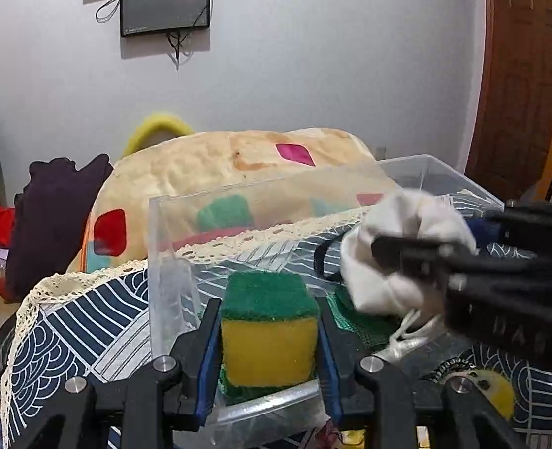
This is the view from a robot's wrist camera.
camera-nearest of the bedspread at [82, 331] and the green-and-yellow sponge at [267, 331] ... The green-and-yellow sponge.
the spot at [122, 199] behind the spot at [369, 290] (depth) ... 39.1 centimeters.
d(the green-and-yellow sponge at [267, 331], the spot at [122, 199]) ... 54.4 centimeters.
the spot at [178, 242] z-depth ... 23.1 centimeters.
